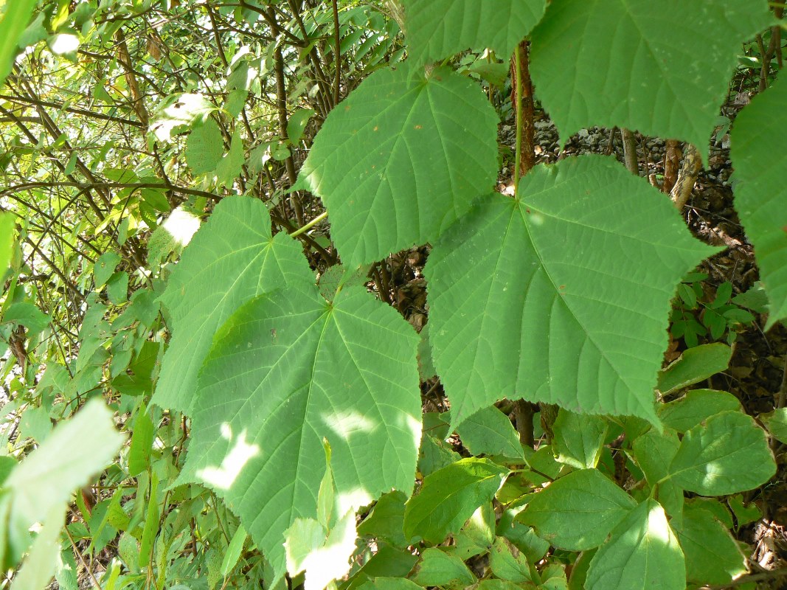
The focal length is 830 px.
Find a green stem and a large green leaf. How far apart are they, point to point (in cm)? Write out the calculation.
Green stem: at (518, 121), depth ≈ 48.5 cm
Large green leaf: at (559, 293), depth ≈ 44.9 cm
Offset in the image plane ≈ 10.2 cm
Depth offset = 48.5 − 44.9 = 3.6 cm
Distance = √(offset in the image plane² + depth offset²) = √(10.2² + 3.6²) = 10.8 cm
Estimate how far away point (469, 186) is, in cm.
46.6
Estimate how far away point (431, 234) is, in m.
0.465
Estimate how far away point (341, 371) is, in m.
0.498
